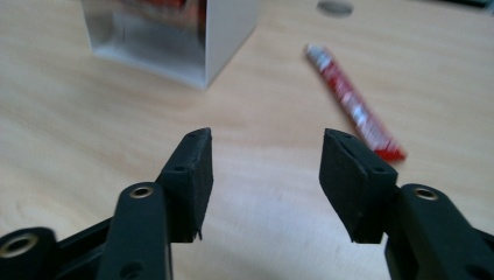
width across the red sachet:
0.019m
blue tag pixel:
blue tag not visible
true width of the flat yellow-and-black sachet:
not in the image
